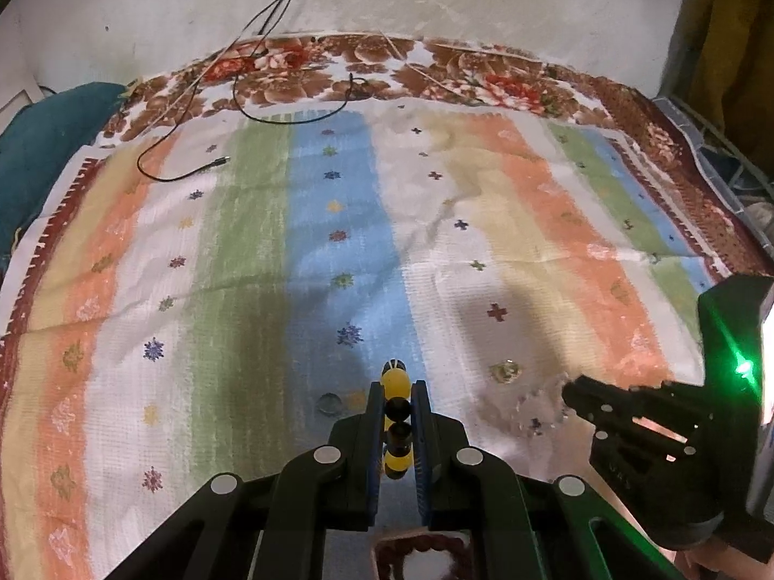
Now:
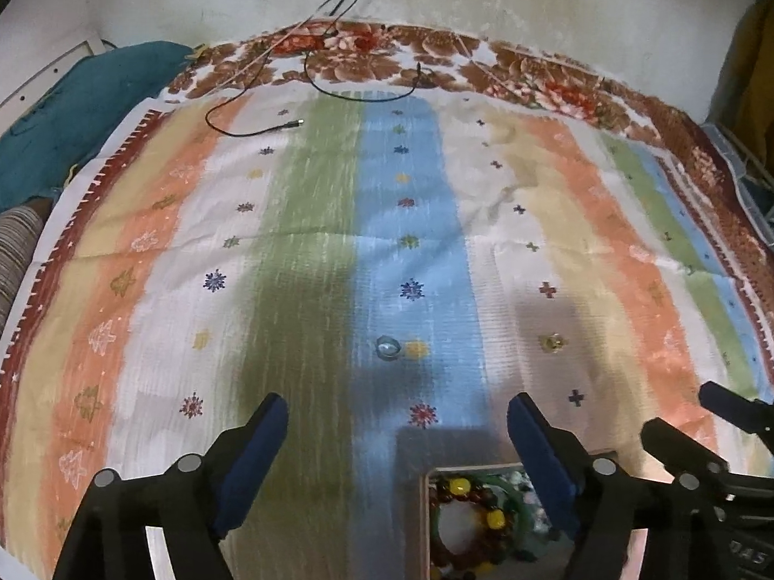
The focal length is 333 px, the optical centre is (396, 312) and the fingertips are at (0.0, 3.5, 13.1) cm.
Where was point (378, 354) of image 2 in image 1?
[320, 411]
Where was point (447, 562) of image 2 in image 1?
out of view
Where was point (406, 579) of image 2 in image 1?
out of view
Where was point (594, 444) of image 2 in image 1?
[560, 472]
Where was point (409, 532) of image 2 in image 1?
out of view
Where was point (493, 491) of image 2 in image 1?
[459, 538]
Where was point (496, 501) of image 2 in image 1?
[463, 545]
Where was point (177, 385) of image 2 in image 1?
[137, 462]
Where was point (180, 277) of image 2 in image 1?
[122, 348]
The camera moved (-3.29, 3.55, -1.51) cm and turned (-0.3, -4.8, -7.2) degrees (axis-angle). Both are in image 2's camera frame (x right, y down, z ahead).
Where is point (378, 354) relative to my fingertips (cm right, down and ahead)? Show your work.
Same point in image 1: (320, 411)
Lens distortion: too large to triangulate
Estimated depth ≈ 26.9 cm
Right of the camera = (x - centre x) * depth / focal length = (378 - 396) * 26.9 / 333 = -1.5 cm
Down from the camera = (y - centre y) * depth / focal length = (354 - 312) * 26.9 / 333 = 3.4 cm
Offset = (right, down, depth) - fingertips = (-1.5, 3.4, 26.9) - (0.0, 3.5, 13.1) = (-1.5, -0.1, 13.8) cm
Between the fingers? no
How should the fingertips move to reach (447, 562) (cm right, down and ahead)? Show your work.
Same point in image 1: out of view, so can't triangulate
Estimated depth ≈ 17.7 cm
Right of the camera ≈ 3.5 cm
Down from the camera ≈ 17.0 cm
Offset = (right, down, depth) - fingertips = (3.5, 17.0, 17.7) - (0.0, 3.5, 13.1) = (3.5, 13.5, 4.6) cm
Between the fingers? no
